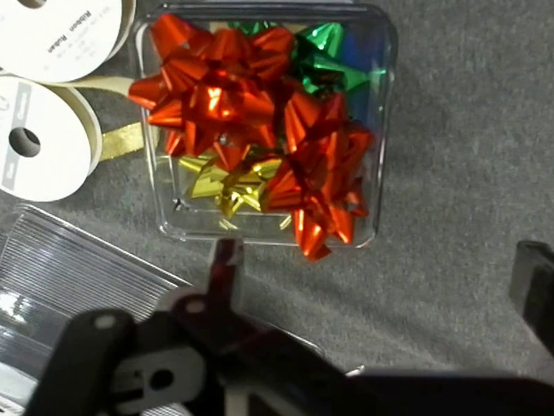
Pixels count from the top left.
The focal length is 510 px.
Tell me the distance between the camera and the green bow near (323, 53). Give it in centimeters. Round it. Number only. 21
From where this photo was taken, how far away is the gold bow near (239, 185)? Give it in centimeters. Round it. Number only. 22
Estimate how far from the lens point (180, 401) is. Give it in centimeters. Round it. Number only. 12
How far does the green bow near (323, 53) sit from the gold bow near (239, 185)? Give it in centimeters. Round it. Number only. 7
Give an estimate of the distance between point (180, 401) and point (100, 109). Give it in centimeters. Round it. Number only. 24
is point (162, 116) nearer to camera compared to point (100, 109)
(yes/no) yes
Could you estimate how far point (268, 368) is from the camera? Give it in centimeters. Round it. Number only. 9
